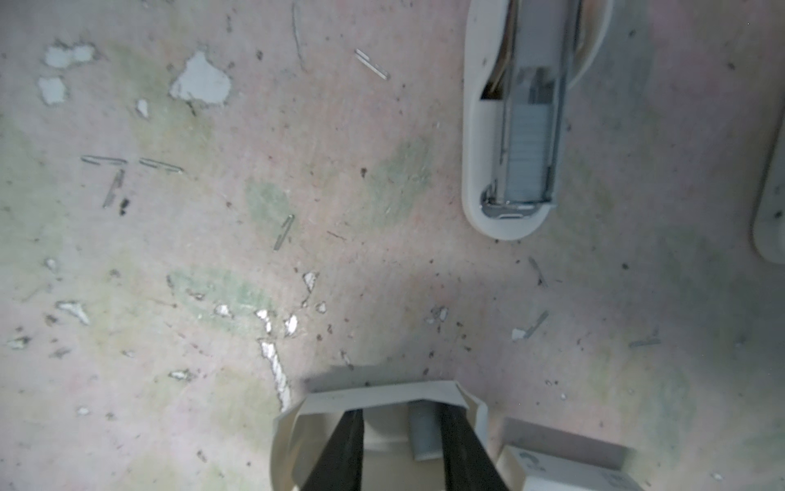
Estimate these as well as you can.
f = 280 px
Q: On which side, left or right, of the fingers is the box near (530,471)?
A: right
